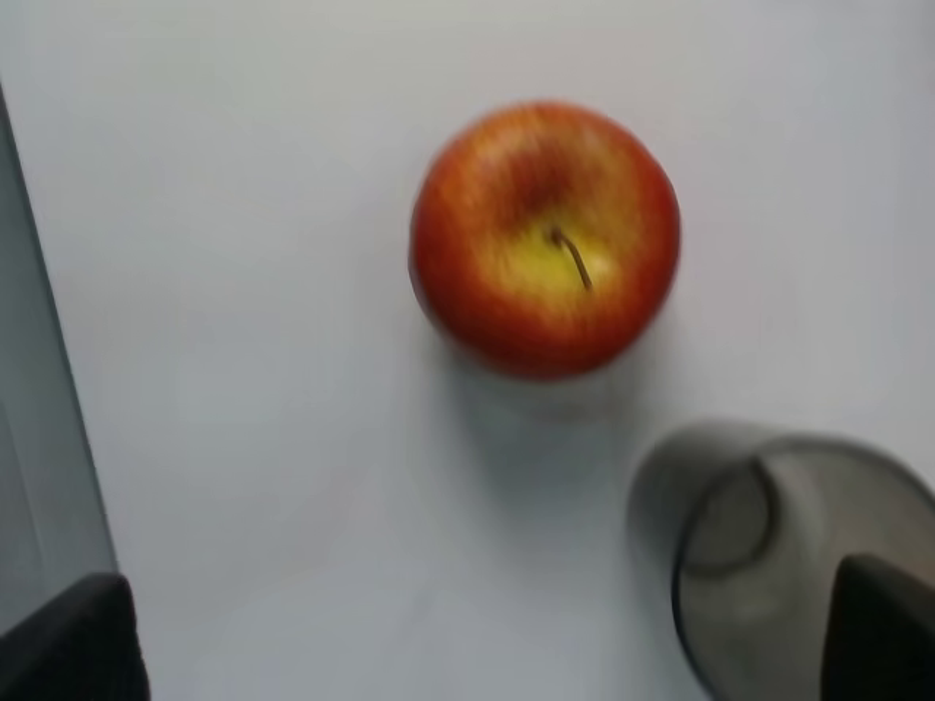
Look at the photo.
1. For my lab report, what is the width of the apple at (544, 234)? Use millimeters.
74 mm
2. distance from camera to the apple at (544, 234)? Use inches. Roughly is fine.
9 in
